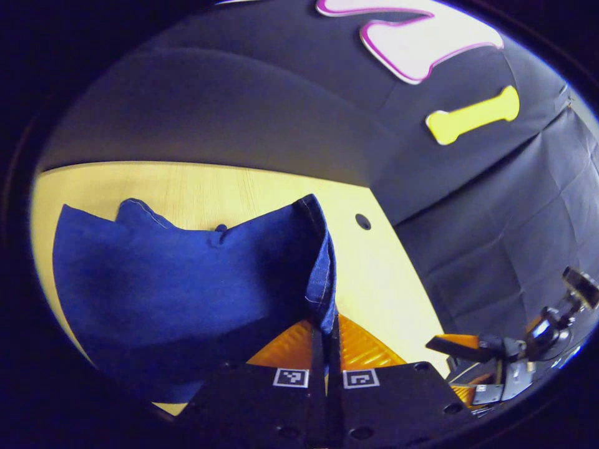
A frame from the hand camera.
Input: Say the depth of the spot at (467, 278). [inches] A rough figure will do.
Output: 18
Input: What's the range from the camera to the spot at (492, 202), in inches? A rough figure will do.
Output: 16
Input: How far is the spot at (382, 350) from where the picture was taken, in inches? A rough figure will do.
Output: 3
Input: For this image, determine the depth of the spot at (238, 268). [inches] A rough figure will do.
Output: 7
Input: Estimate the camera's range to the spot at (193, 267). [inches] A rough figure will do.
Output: 7
